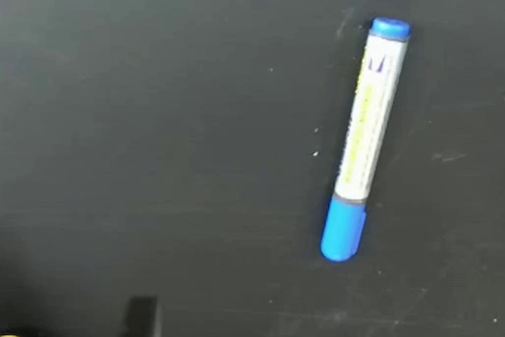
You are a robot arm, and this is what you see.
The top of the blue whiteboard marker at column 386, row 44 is 1.7 cm above the table.
